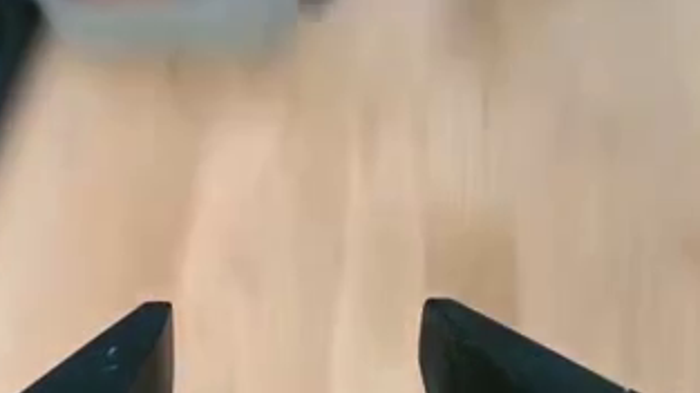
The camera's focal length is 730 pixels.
Please tell me the depth of the spot at (30, 360) as seen from the camera.
(A) 7.6 in (B) 15.3 in
Answer: (B)
Is the spot at (434, 79) or is the spot at (481, 340) the farther one from the camera?
(A) the spot at (434, 79) (B) the spot at (481, 340)
Answer: (A)
Using depth, how far is the spot at (604, 74) from the spot at (367, 242)?
(A) 7.5 in (B) 14.5 in (C) 28.2 in
Answer: (A)
